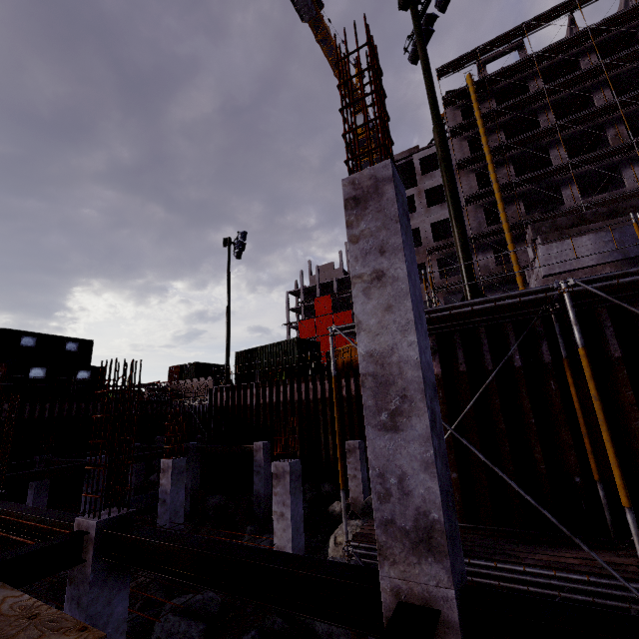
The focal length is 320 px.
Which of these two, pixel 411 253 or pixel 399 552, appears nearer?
pixel 399 552

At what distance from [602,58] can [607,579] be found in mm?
44588

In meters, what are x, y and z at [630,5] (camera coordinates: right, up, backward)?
(27.35, 27.61, -28.09)

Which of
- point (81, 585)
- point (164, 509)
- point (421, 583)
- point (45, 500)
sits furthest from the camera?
point (45, 500)

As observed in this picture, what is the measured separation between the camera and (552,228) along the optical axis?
9906mm

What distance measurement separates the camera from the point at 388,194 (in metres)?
3.44

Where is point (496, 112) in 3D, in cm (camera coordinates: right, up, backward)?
(1693, 1979, -3052)

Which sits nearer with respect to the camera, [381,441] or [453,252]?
[381,441]

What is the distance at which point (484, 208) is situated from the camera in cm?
3039

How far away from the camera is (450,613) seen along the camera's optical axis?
243 cm

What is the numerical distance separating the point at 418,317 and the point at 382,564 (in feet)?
7.30

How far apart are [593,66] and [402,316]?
3877cm

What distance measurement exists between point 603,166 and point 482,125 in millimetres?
10421

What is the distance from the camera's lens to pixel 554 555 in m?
4.77

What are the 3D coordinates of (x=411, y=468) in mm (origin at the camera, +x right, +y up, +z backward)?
(801, -1294, -2770)

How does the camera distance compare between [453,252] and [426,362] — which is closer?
[426,362]

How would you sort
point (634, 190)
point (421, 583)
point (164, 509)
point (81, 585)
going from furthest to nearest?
point (634, 190) → point (164, 509) → point (81, 585) → point (421, 583)

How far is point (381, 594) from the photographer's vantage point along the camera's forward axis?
2686mm

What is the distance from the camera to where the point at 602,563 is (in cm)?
400

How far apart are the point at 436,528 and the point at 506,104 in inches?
1515

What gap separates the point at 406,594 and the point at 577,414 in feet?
16.1

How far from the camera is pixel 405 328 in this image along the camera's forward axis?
120 inches

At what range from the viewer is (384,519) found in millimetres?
2793
